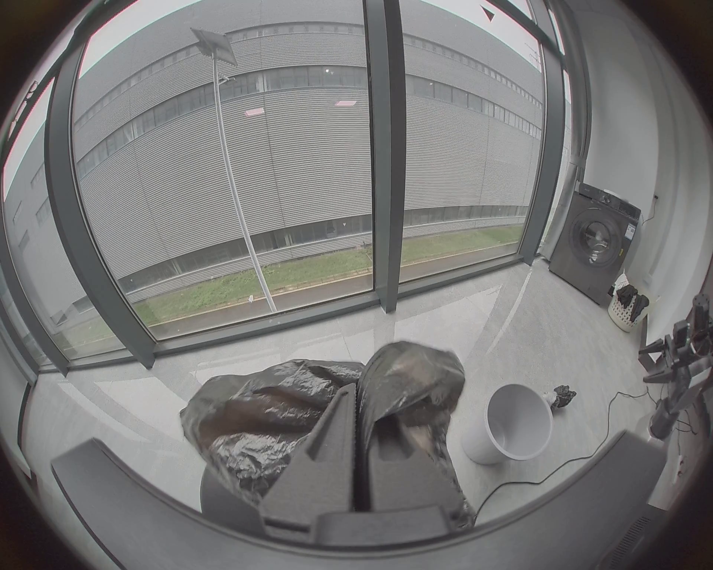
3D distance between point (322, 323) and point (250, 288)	0.392 m
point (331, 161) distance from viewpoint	0.650 m
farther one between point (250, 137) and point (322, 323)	Point (322, 323)
